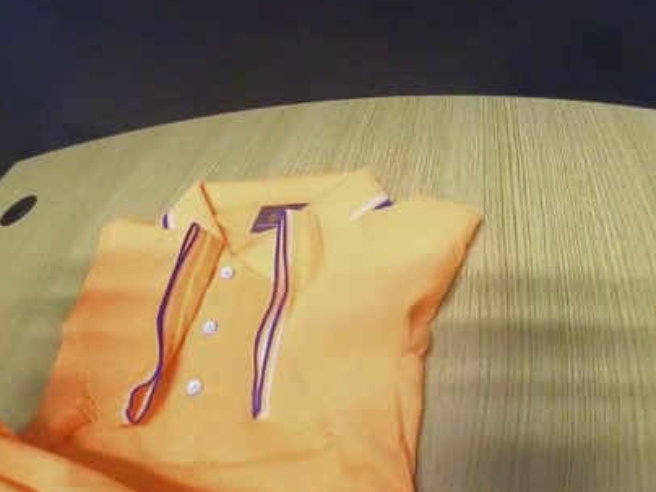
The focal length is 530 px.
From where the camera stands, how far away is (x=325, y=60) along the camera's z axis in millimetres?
497

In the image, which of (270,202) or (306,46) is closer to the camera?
(270,202)

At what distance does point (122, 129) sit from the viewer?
23.94 inches

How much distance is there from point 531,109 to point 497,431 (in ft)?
1.204

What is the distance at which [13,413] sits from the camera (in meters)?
0.300

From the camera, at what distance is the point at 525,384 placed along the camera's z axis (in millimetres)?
239

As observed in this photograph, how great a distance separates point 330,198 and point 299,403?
7.09 inches

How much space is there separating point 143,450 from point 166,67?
1.483 feet

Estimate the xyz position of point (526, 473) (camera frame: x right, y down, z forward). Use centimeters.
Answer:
(9.0, 11.2, 20.1)

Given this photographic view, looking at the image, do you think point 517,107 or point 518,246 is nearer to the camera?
point 518,246

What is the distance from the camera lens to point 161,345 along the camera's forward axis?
0.287 metres

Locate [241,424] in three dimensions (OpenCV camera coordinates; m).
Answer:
(-0.046, 0.101, 0.248)

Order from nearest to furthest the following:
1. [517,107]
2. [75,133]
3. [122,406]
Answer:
[122,406] → [517,107] → [75,133]

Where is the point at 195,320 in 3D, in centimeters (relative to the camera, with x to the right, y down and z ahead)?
(-8.2, 5.0, 31.5)

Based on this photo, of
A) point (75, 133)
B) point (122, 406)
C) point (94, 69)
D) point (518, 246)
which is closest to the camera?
point (122, 406)

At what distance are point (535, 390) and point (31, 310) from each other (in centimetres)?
38.0

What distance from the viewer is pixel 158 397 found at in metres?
0.274

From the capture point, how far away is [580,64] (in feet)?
1.409

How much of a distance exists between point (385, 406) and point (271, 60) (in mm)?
418

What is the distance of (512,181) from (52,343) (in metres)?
0.365

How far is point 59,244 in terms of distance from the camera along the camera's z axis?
17.66 inches

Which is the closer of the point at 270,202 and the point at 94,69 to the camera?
the point at 270,202

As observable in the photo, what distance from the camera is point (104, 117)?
0.593 m
